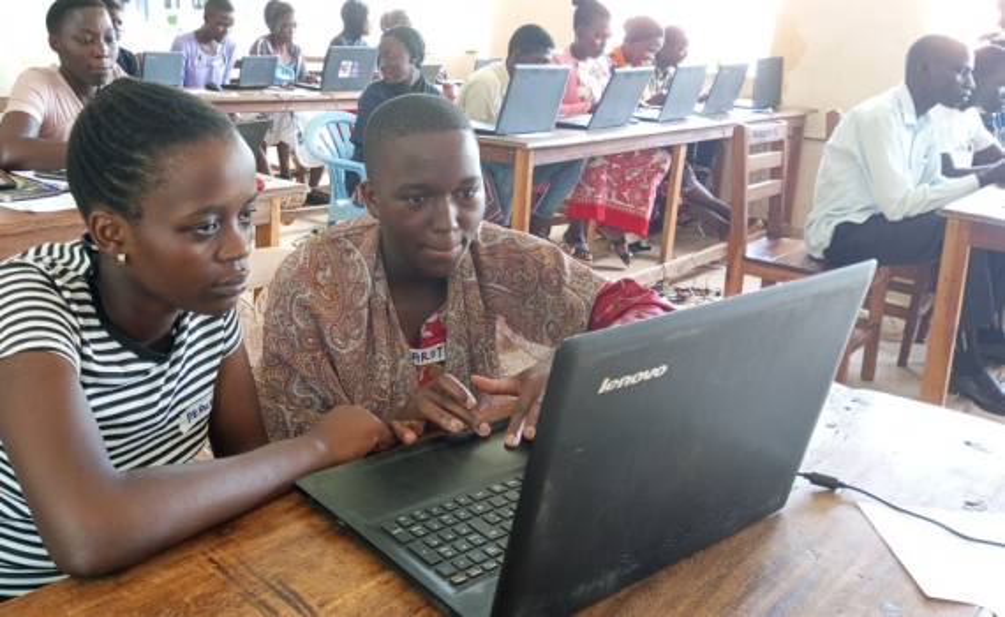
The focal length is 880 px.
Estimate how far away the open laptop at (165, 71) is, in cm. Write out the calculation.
Endpoints: (141, 69), (184, 69)
Physical size ≈ 20.8 cm
Size in pixels = 184 - 141 = 43 px
Distance = focal length · physical size / size in pixels = 880 · 20.8 / 43 = 425.7 cm
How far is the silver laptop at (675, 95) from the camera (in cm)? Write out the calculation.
Endpoints: (705, 66), (657, 121)
Physical size ≈ 35.0 cm
Size in pixels = √((705 - 657)² + (121 - 66)²) = 73 px
Distance = focal length · physical size / size in pixels = 880 · 35.0 / 73 = 421.9 cm
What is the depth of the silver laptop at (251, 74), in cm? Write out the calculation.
Endpoints: (231, 80), (274, 80)
Physical size ≈ 23.3 cm
Size in pixels = 274 - 231 = 43 px
Distance = focal length · physical size / size in pixels = 880 · 23.3 / 43 = 476.8 cm
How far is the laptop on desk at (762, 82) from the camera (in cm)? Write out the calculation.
Endpoints: (762, 58), (762, 109)
Physical size ≈ 29.0 cm
Size in pixels = 109 - 58 = 51 px
Distance = focal length · physical size / size in pixels = 880 · 29.0 / 51 = 500.4 cm
